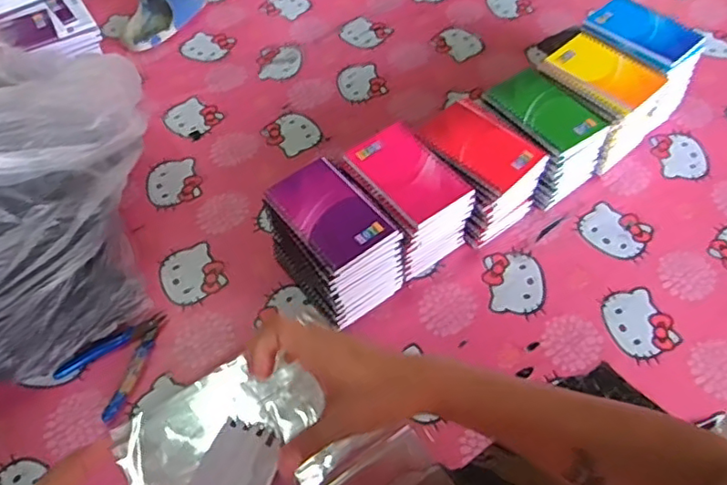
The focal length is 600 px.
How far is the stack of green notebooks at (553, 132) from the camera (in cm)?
75.4
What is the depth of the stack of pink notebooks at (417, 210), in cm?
69.7
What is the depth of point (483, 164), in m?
0.67
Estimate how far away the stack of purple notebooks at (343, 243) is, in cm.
66.2
